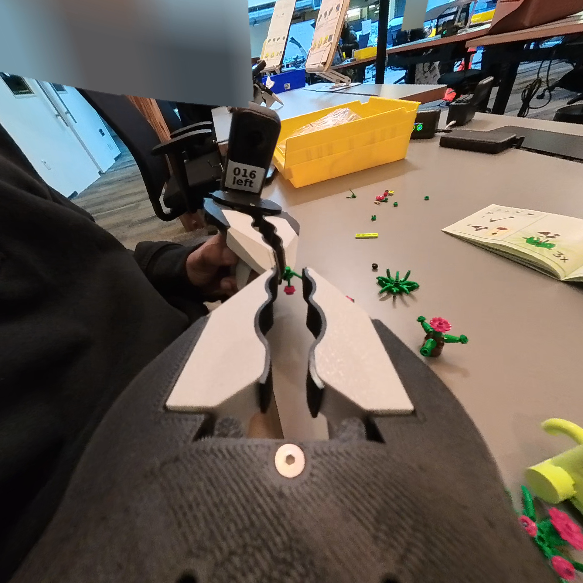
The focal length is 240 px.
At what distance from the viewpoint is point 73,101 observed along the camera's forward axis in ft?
13.130

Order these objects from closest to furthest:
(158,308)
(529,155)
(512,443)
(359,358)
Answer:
(359,358) < (512,443) < (158,308) < (529,155)

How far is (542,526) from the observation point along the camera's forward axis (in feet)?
0.430

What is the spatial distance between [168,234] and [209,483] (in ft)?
7.684

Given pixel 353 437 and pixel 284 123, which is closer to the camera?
pixel 353 437

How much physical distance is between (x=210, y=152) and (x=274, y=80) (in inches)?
33.51

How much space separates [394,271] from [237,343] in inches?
10.55

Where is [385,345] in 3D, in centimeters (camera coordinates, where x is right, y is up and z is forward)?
(3.2, -1.8, 8.2)

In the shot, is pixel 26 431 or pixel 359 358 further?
pixel 26 431

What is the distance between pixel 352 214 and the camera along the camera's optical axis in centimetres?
42.4

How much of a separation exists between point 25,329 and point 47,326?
0.037 feet

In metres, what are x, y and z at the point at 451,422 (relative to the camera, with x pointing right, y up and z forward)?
(0.040, -0.033, 0.061)

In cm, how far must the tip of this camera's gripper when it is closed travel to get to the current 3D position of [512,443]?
18.8

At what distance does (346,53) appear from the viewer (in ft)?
12.479

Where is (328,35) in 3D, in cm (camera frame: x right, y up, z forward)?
(16.4, 113.6, 108.7)

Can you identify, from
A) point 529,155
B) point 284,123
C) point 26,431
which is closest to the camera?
point 26,431

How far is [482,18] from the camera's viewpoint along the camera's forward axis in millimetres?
3620

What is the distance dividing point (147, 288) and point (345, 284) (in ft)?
0.730

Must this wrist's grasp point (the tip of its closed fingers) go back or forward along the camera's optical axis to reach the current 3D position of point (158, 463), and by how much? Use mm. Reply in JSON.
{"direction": "back", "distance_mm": 103}

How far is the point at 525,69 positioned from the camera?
3799 mm

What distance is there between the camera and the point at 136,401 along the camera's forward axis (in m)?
0.065

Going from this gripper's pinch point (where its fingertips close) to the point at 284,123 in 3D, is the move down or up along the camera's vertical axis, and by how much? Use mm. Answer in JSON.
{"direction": "up", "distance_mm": 413}

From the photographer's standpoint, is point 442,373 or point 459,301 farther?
point 459,301

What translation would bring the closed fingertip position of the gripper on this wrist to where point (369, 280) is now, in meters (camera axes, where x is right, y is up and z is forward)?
(0.096, -0.001, 0.147)

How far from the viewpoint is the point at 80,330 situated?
17.9 centimetres

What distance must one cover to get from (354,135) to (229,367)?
56.1 centimetres

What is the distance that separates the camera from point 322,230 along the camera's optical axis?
15.95 inches
